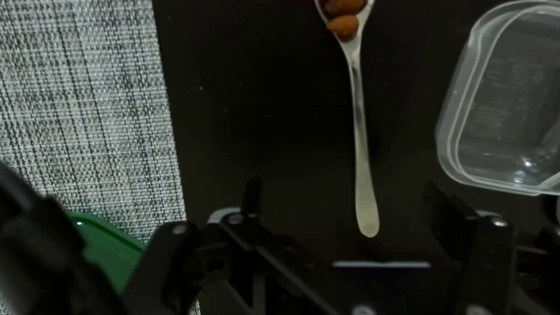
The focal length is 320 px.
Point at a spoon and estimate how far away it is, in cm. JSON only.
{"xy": [361, 131], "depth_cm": 18.6}
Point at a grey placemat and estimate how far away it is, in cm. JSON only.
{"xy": [87, 110], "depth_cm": 17.1}
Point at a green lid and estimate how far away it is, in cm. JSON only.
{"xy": [110, 249], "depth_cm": 19.1}
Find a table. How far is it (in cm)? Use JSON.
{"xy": [262, 110], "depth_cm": 17.8}
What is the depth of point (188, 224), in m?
0.112
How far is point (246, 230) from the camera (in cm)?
11.2
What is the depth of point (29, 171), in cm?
17.9
